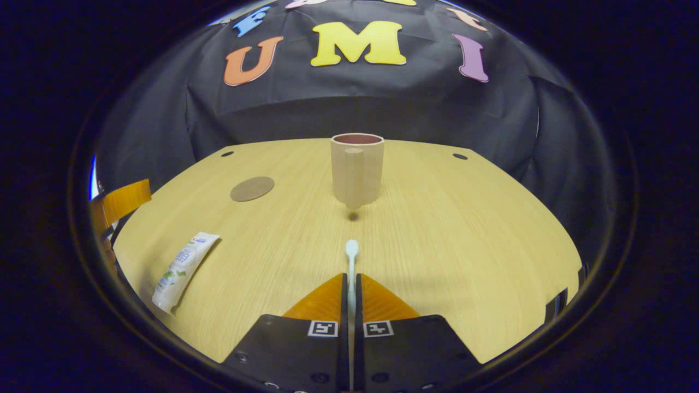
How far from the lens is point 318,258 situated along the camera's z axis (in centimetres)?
18.4

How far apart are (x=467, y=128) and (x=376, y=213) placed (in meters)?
0.631

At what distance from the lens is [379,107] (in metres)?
0.540

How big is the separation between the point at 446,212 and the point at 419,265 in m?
0.127

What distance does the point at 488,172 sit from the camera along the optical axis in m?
0.401

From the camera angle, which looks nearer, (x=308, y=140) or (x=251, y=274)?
(x=251, y=274)

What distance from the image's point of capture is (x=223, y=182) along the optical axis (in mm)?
336

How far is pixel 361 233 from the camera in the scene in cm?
21.8

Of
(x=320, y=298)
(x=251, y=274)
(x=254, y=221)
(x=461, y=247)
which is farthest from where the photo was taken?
(x=254, y=221)

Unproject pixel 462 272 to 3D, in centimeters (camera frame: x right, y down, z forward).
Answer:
(13.0, 9.4, 15.9)

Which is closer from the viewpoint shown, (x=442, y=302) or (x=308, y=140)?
(x=442, y=302)

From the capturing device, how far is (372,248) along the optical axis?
0.198 m

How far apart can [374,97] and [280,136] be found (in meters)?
0.404

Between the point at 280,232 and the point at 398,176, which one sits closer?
the point at 280,232

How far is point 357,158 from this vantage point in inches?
8.19

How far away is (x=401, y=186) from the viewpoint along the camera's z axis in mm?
321

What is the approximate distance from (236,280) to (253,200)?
174 millimetres

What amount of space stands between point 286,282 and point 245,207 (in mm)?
175

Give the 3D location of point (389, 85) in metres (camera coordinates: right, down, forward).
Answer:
(0.133, -0.468, 0.482)

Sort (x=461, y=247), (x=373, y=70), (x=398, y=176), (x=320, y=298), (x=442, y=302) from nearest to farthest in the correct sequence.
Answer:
(x=320, y=298) < (x=442, y=302) < (x=461, y=247) < (x=398, y=176) < (x=373, y=70)

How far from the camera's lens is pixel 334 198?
28.2 centimetres

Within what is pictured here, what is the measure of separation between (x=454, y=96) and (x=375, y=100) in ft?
1.039

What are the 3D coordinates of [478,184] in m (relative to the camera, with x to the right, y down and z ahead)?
(0.303, -0.045, 0.335)
